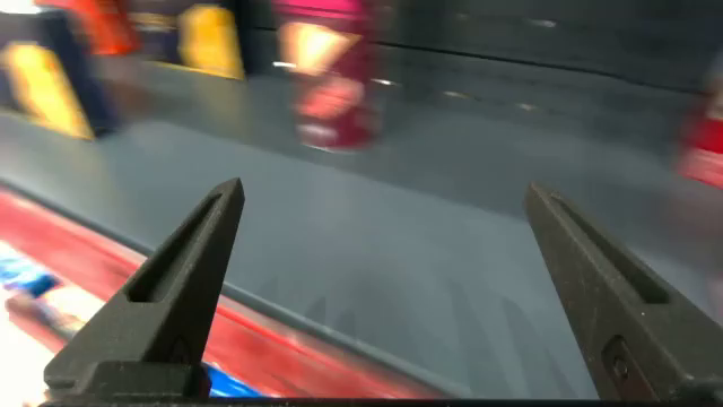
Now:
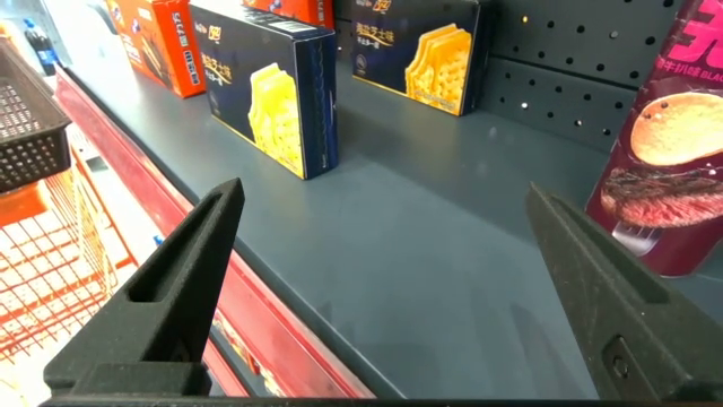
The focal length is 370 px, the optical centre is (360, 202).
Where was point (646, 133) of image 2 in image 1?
[300, 56]
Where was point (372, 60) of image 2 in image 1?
[166, 46]
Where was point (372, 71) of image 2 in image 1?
[170, 56]
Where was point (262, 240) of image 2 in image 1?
[54, 183]
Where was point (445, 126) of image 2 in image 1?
[227, 88]
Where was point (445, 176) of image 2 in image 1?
[216, 120]
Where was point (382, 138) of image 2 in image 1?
[171, 103]
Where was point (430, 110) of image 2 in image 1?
[218, 79]
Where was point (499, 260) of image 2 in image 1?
[241, 161]
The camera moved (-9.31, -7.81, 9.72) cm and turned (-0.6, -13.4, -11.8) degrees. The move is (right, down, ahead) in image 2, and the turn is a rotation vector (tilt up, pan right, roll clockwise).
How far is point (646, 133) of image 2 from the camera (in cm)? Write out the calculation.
Same point in image 1: (300, 56)
Lens distortion: small
Corrected for the turn = (300, 56) rotated by (0.6, 13.4, 11.8) degrees = (418, 51)
Shift in x = 418 − 646 = -228 px
Pixels from centre = 418 − 360 = 58 px
Depth = (focal length × move right − pixels from centre × move ahead) / shift = (370 × (-9.31) − 58 × 9.72) / (-228) = (-3444.7 − 563.76) / (-228) = -4008.46 / (-228) = 17.6 cm
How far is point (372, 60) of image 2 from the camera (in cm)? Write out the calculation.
Same point in image 1: (166, 46)
Lens distortion: small
Corrected for the turn = (166, 46) rotated by (0.6, 13.4, 11.8) degrees = (297, 28)
Shift in x = 297 − 372 = -75 px
Pixels from centre = 297 − 360 = -63 px
Depth = (focal length × move right − pixels from centre × move ahead) / shift = (370 × (-9.31) − (-63) × 9.72) / (-75) = (-3444.7 − (-612.36)) / (-75) = -2832.34 / (-75) = 37.8 cm
